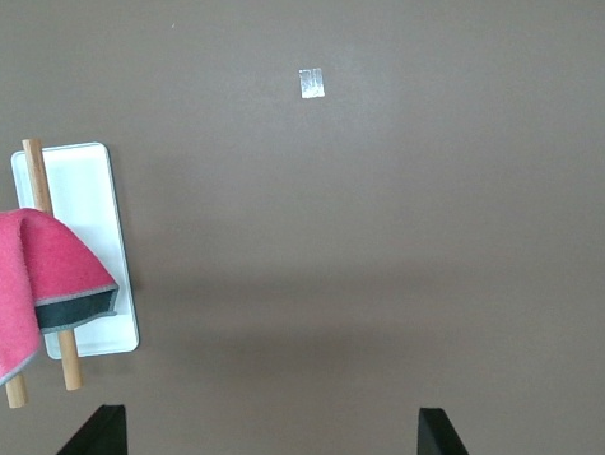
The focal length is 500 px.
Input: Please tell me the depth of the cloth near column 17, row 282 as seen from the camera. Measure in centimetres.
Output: 41.8 cm
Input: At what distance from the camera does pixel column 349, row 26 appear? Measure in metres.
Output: 0.526 m
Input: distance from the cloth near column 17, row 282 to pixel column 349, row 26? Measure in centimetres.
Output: 40.7 cm
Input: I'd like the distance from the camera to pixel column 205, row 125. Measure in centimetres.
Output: 54.2 cm
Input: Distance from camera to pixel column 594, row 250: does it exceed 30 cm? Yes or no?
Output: yes
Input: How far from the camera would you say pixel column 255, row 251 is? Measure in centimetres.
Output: 55.7 cm
